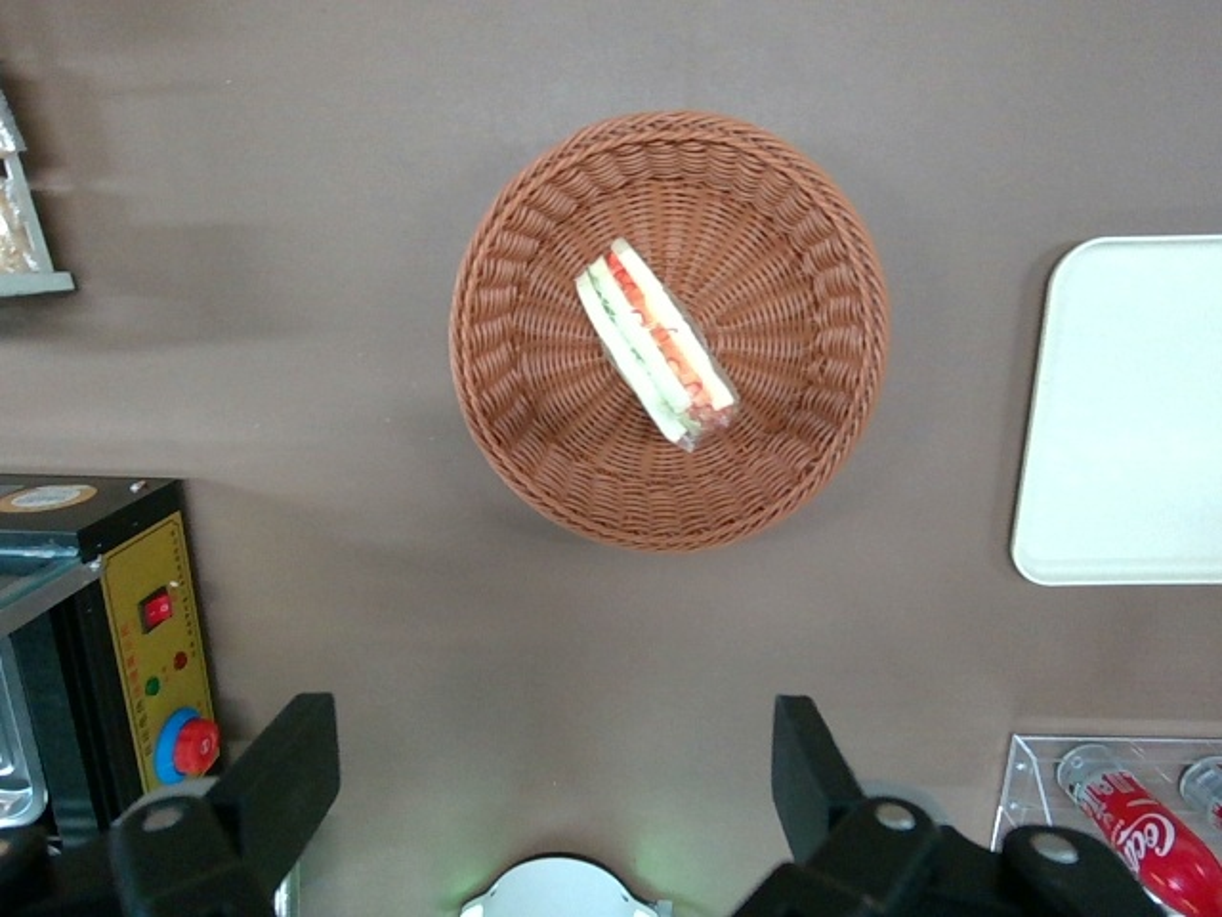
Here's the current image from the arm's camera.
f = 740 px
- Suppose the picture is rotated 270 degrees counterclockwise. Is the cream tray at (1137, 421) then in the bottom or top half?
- bottom
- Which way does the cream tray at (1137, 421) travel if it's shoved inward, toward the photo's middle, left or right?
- left
